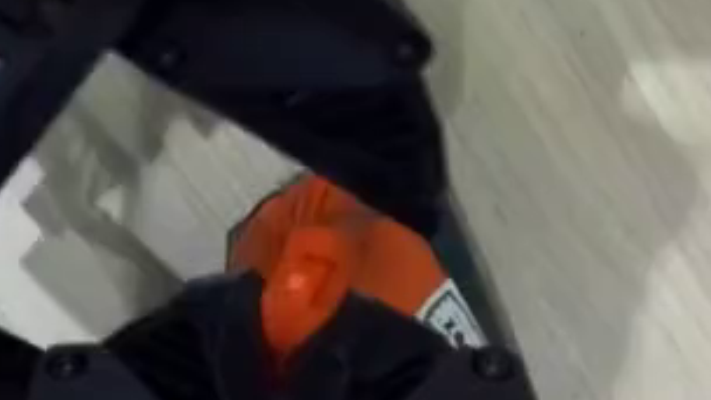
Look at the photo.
Q: distance camera point 623,10
[1] 61.6 cm
[2] 28.5 cm
A: 2
Q: Check if point 380,83 is closer to camera than point 625,354.
[1] No
[2] Yes
A: 2
Q: What's the depth of point 433,176 in this frame?
[1] 20.6 cm
[2] 66.0 cm
[3] 118.0 cm
[4] 36.9 cm
A: 1
Q: Looking at this photo, what's the depth of point 15,286?
[1] 69.6 cm
[2] 32.6 cm
A: 2
Q: Looking at this photo, what's the depth of point 667,15?
[1] 28.4 cm
[2] 16.5 cm
A: 1
Q: Point 15,286 to point 623,10, how far?
[1] 24.2 cm
[2] 218.9 cm
[3] 50.4 cm
[4] 105.0 cm
A: 1
Q: Looking at this photo, what's the depth of point 581,284?
[1] 14.3 cm
[2] 3.1 cm
[3] 30.3 cm
[4] 6.7 cm
A: 3
Q: If I drew a straight line from point 380,83 to point 433,176, how long would it be?
[1] 2.8 cm
[2] 4.0 cm
A: 2
